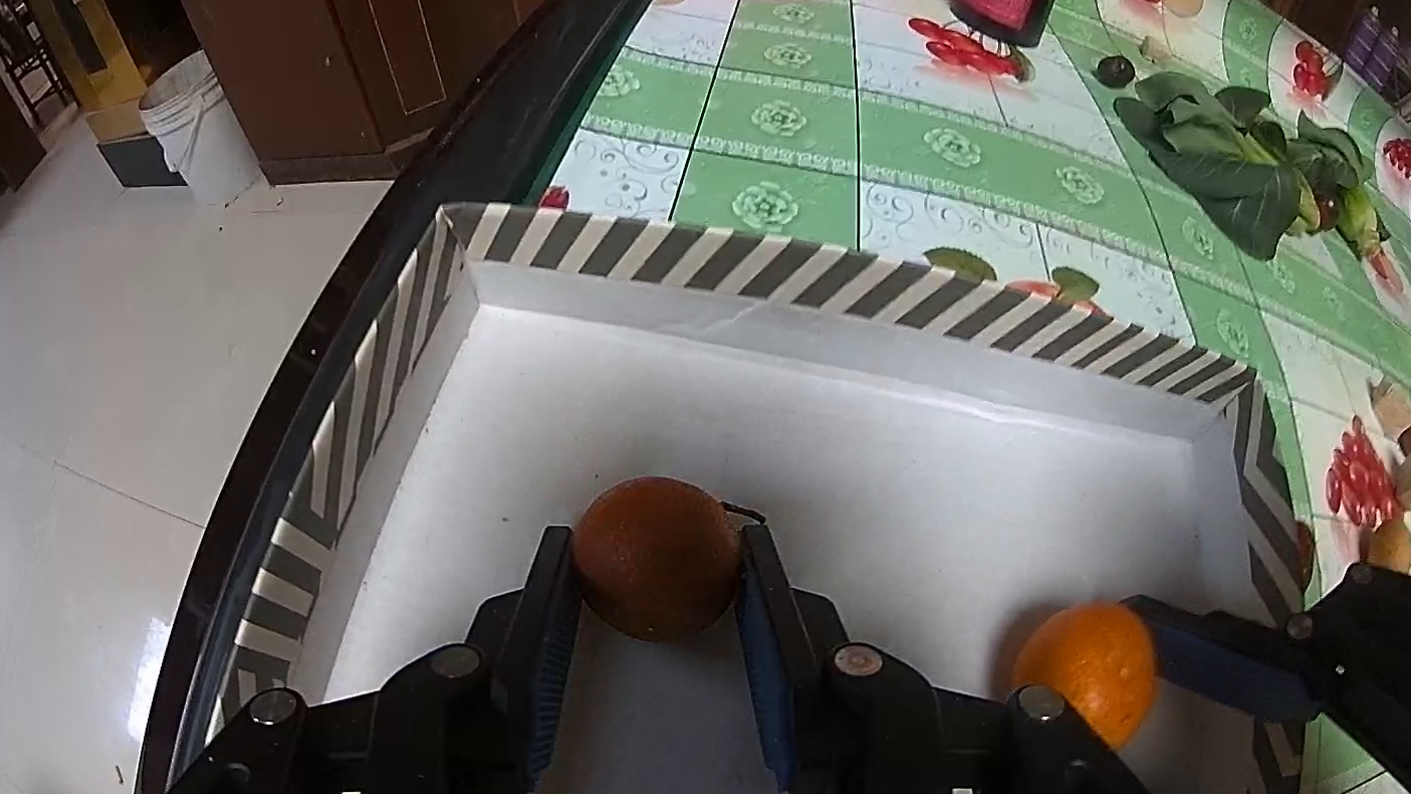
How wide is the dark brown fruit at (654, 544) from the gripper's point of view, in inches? Approx. 1.1 inches.
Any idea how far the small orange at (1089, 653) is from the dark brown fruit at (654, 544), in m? Approx. 0.086 metres.
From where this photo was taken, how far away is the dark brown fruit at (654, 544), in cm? Approx. 10.1 centimetres.
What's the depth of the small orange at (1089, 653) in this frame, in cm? Approx. 8.6 centimetres.
